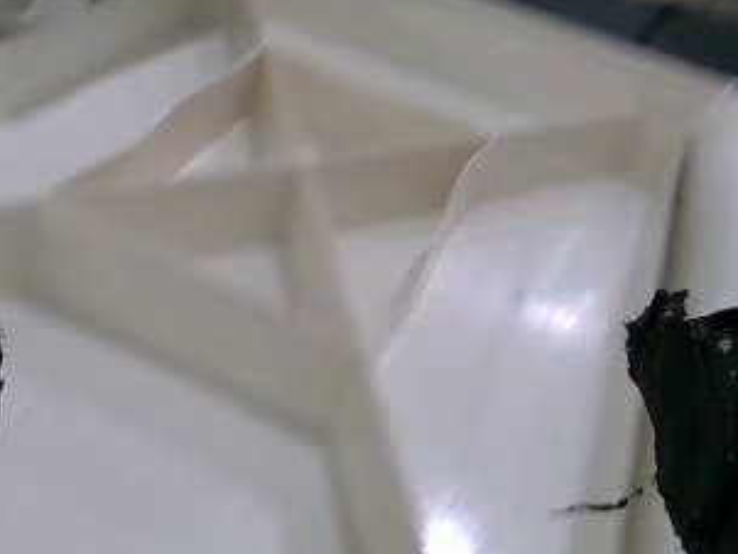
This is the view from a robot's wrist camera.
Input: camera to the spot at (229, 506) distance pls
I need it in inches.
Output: 9.1in.
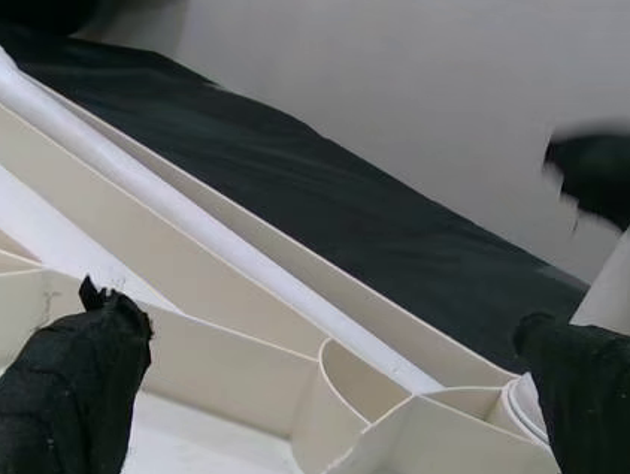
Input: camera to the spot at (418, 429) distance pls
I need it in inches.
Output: 8.8in.
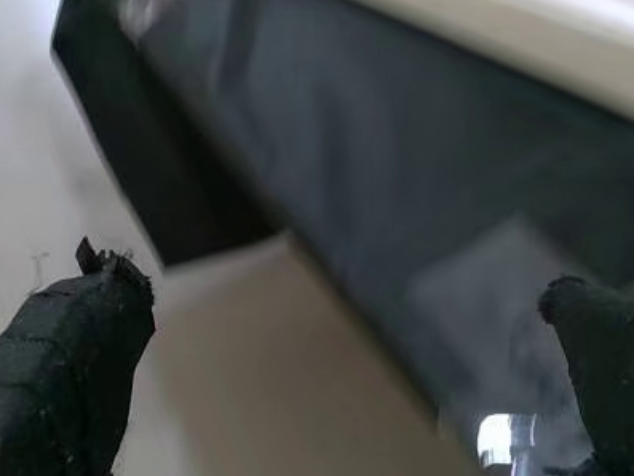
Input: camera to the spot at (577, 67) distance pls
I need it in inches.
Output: 11.6in.
